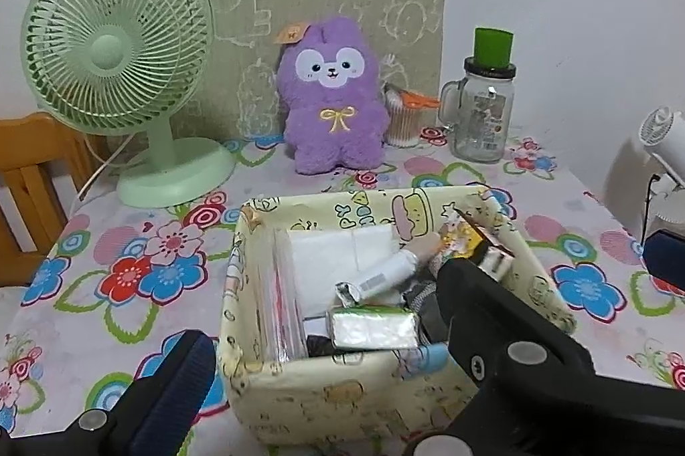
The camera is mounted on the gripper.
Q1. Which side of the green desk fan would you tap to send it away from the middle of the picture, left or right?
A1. right

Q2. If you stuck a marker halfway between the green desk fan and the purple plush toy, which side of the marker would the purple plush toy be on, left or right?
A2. right

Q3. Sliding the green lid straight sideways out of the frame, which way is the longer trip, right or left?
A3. left

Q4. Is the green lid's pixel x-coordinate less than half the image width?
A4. no

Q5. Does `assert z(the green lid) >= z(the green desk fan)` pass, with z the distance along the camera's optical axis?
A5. yes

